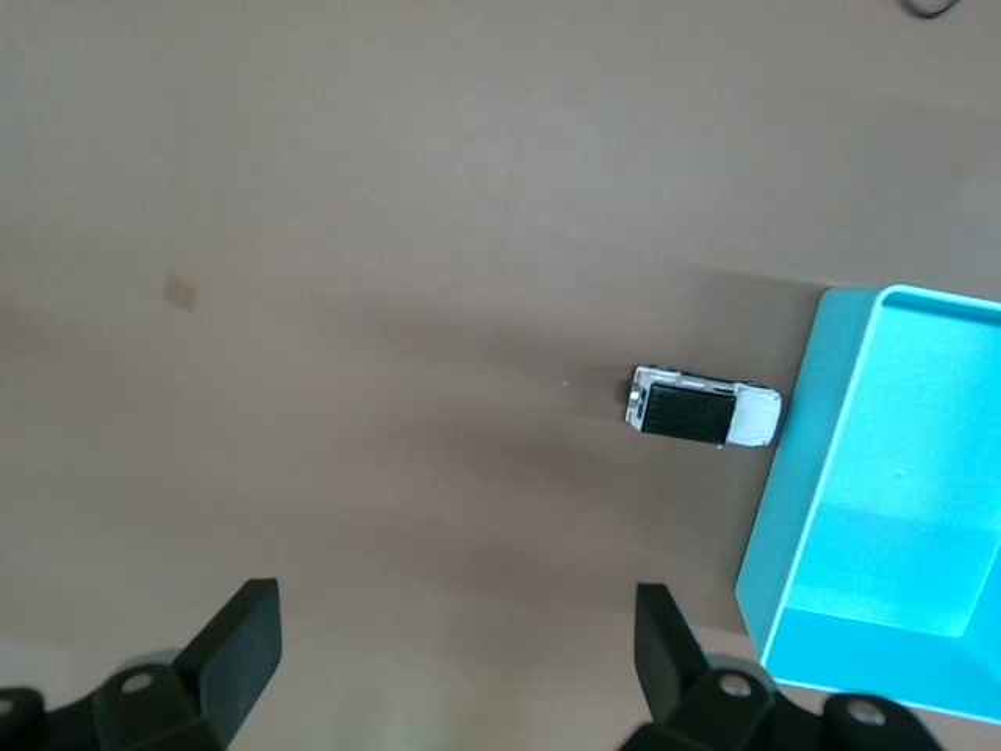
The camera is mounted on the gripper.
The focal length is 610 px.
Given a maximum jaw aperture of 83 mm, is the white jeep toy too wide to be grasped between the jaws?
no
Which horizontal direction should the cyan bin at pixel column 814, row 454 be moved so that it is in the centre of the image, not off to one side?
left
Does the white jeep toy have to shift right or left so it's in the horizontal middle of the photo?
left
